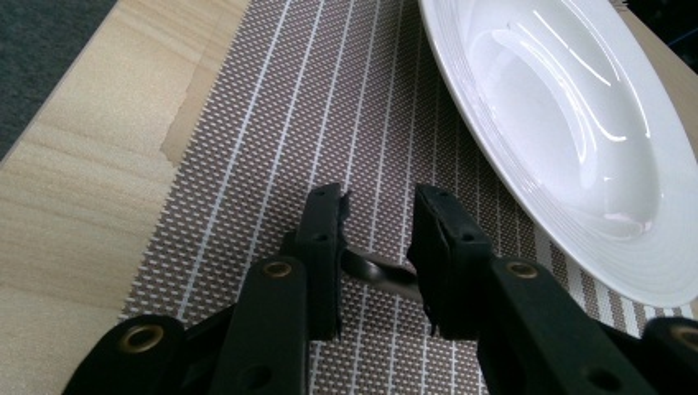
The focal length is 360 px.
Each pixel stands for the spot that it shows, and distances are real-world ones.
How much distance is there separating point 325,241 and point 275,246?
36 mm

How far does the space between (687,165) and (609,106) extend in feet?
0.176

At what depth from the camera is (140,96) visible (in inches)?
3.93

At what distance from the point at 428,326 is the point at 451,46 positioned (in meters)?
0.099

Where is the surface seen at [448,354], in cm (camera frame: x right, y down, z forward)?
(3.4, 5.4, 12.2)

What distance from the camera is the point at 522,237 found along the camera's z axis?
163 millimetres

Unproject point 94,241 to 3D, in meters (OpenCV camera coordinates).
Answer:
(-0.060, 0.010, 0.083)

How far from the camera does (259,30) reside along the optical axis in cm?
12.8

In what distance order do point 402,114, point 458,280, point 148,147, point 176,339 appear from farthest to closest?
point 402,114 → point 148,147 → point 458,280 → point 176,339

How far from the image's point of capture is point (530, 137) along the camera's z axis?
0.185 metres

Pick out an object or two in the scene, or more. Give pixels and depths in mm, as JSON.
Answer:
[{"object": "dark knife handle", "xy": [379, 274], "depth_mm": 90}, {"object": "plate", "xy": [578, 124], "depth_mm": 217}, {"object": "placemat", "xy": [330, 107], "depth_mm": 132}]

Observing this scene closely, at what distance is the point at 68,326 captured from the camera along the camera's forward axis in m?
0.076

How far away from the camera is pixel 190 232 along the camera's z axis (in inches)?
3.71

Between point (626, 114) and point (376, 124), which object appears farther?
point (626, 114)

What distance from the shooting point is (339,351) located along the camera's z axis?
0.342 ft

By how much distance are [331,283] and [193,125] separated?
0.216 ft

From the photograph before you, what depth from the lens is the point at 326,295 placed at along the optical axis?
0.236ft

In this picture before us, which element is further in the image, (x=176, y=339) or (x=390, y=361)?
(x=390, y=361)
